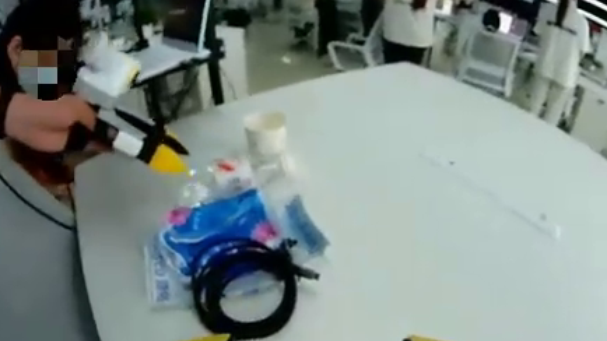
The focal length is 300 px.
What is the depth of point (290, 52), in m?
3.87
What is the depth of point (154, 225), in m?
0.37
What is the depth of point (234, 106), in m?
0.67
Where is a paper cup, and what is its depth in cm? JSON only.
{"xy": [267, 137], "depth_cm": 41.3}
